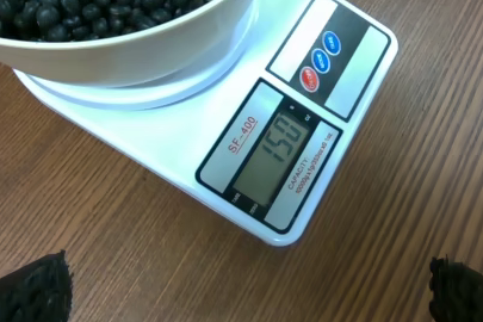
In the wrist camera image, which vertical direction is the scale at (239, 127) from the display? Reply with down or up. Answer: up
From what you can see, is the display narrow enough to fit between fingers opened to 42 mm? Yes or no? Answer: yes
